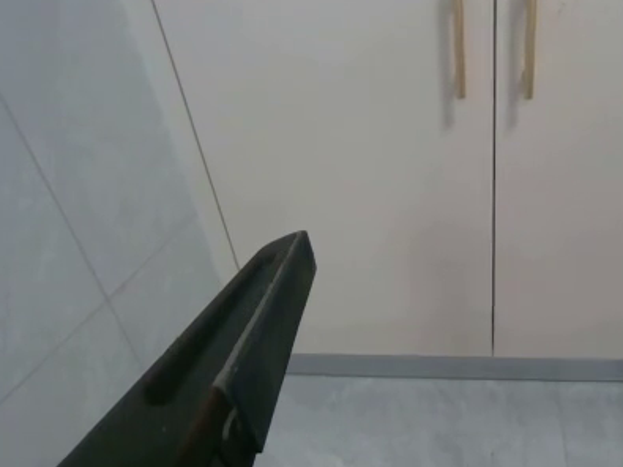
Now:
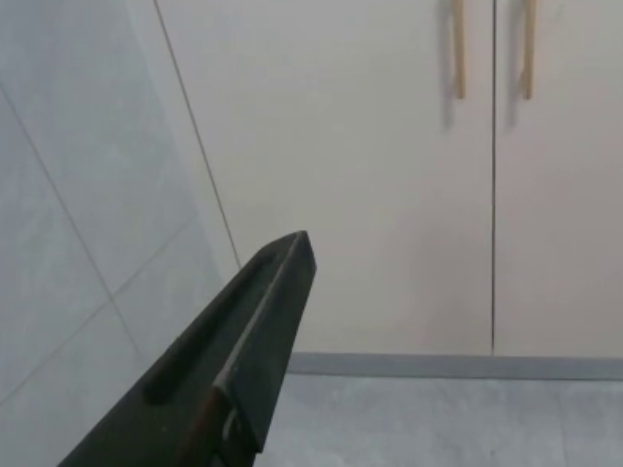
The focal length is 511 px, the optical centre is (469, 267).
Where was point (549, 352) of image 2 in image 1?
[550, 353]
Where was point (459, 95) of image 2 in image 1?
[460, 94]
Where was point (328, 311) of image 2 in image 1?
[328, 312]
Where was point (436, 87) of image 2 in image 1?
[436, 86]
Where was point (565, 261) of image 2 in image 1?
[566, 261]
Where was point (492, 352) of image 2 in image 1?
[493, 353]
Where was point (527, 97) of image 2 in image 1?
[528, 97]
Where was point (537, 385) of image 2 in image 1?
[537, 386]
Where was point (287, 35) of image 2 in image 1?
[286, 34]
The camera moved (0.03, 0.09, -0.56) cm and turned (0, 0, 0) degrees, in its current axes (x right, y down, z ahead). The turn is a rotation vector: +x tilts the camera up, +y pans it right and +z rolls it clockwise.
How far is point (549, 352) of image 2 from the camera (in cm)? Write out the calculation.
In image 1: (550, 353)
Lens distortion: small
Corrected for the turn = (550, 353) rotated by (0, 0, 0) degrees = (550, 353)
Parallax in x = 550 − 549 = 1 px, too small to triangulate
Depth ≈ 90.0 cm
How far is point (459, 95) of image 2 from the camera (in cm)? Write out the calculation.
In image 1: (460, 94)
Lens distortion: small
Corrected for the turn = (460, 94) rotated by (0, 0, 0) degrees = (460, 94)
Parallax in x = 460 − 459 = 1 px, too small to triangulate
Depth ≈ 62.6 cm
